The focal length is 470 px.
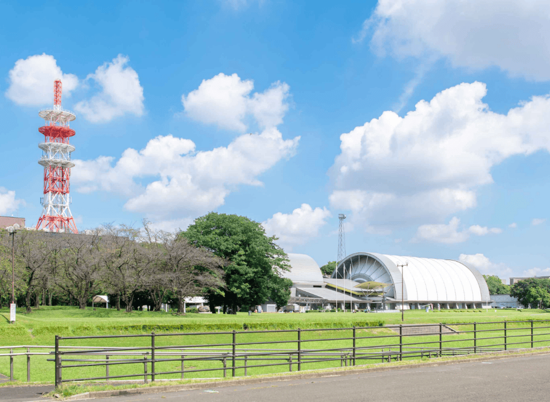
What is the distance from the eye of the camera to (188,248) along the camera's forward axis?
5041cm

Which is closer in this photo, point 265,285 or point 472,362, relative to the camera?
point 472,362

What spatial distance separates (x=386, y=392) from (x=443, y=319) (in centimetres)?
4054

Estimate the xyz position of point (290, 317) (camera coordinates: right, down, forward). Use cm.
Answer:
(161, 1229, 4912)

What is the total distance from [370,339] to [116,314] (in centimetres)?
2647

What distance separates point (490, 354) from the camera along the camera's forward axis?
17953mm

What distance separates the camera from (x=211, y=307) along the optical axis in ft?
200

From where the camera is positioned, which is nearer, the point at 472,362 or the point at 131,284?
the point at 472,362

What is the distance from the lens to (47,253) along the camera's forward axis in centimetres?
5406

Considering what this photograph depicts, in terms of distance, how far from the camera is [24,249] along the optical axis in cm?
5206

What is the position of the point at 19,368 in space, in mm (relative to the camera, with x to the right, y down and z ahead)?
(-10922, 7159, 19953)

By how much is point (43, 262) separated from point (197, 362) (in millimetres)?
35670

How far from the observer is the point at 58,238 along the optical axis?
67.6 m

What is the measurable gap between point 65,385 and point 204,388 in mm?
3365

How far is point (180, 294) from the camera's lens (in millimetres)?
49500

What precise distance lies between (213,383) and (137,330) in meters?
25.6

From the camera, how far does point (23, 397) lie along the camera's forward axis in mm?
11281

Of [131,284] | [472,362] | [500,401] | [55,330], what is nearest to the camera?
[500,401]

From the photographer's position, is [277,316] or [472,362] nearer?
[472,362]

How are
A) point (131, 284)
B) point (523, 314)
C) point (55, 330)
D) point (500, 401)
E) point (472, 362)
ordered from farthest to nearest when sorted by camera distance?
point (523, 314), point (131, 284), point (55, 330), point (472, 362), point (500, 401)

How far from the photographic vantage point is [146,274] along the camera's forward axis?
50000 millimetres

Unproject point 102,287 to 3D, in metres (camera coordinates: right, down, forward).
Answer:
(-20.33, 10.15, 55.03)

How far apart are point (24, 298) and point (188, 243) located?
84.5 feet
